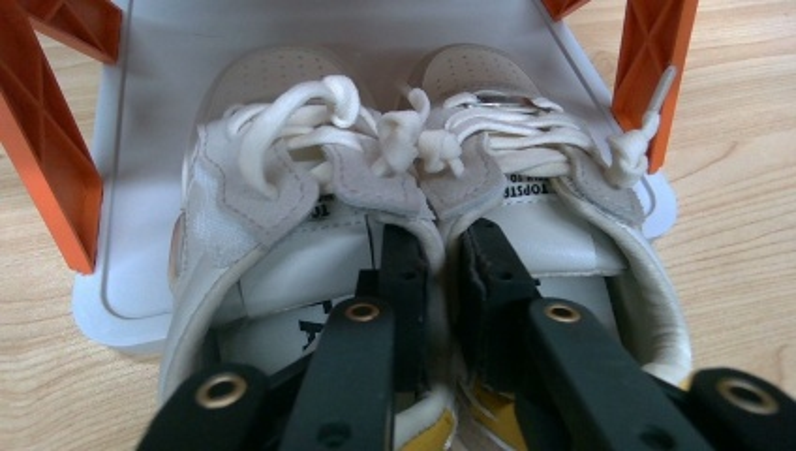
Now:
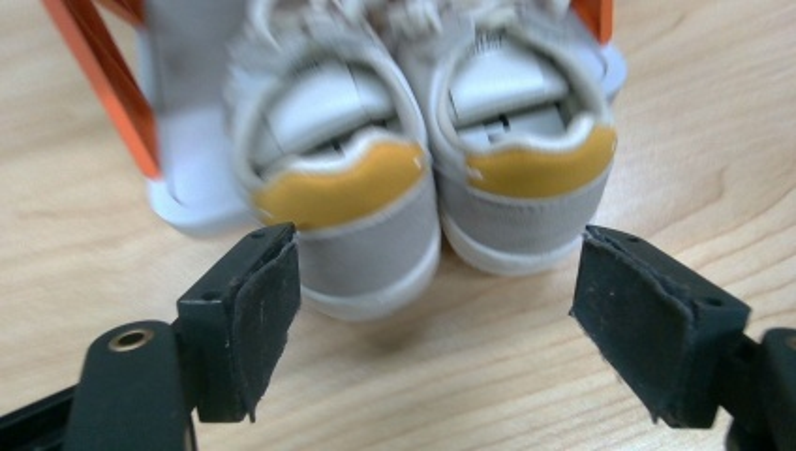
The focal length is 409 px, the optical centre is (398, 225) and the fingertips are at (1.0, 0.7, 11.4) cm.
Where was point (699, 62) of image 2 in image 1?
[753, 204]
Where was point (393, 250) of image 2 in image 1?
out of view
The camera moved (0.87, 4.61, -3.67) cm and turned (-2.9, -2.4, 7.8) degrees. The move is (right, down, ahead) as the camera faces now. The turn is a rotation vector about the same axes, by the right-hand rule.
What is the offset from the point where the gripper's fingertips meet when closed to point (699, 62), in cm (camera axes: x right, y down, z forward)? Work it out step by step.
Same point in image 1: (753, 204)
Lens distortion: small
Without the rotation = (753, 204) rotated by (2.9, 2.4, -7.8) degrees = (779, 131)
Shift in x = 779 - 699 = 80 px
Pixels from centre = 779 - 398 = 381 px
Depth = (focal length · move right - pixels from centre · move ahead) / shift = (409 · 0.87 - 381 · (-3.67)) / 80 = (355.83 - (-1398.27)) / 80 = 1754.1 / 80 = 21.9 cm
Right of the camera ≈ 16.3 cm
Down from the camera ≈ -8.9 cm
From the fingertips = (right, down, depth) - fingertips = (16.3, -8.9, 21.9) - (1.0, 0.7, 11.4) = (15.3, -9.6, 10.5) cm
Between the fingers? no
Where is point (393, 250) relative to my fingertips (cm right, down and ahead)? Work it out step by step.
Same point in image 1: out of view, so can't triangulate
Estimated depth ≈ 10.7 cm
Right of the camera = (x - centre x) · depth / focal length = (393 - 398) · 10.7 / 409 = -0.1 cm
Down from the camera = (y - centre y) · depth / focal length = (250 - 225) · 10.7 / 409 = 0.7 cm
From the fingertips = (right, down, depth) - fingertips = (-0.1, 0.7, 10.7) - (1.0, 0.7, 11.4) = (-1.1, 0.0, -0.7) cm
Between the fingers? yes
